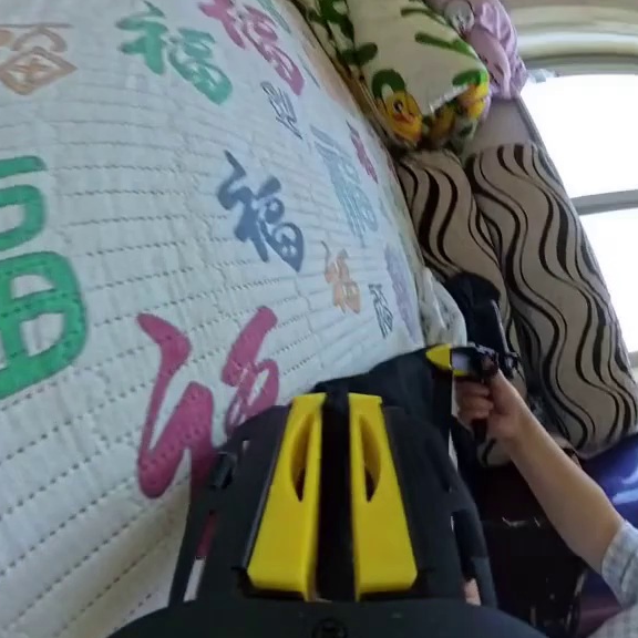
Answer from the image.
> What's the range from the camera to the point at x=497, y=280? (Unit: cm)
95.7 centimeters
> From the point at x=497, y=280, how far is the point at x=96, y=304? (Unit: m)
1.099 meters
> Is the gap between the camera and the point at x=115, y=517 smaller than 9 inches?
Yes
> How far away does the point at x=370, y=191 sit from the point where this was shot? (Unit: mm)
579 millimeters
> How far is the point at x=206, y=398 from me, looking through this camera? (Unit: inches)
5.9 inches
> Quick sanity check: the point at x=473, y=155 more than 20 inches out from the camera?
Yes
